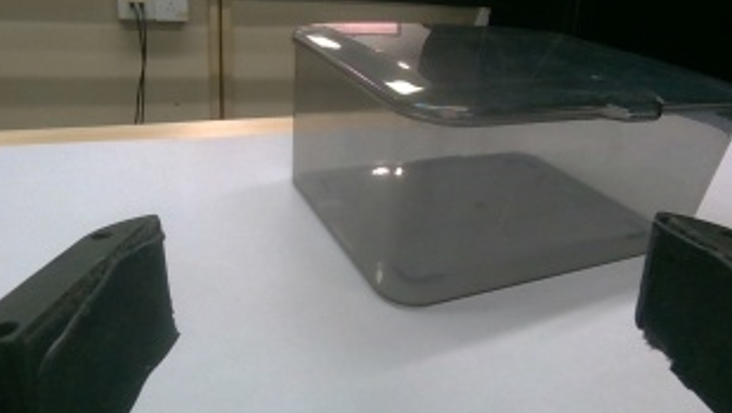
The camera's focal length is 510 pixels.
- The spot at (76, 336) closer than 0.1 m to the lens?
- Yes
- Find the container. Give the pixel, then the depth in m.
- (511, 173), 0.233 m
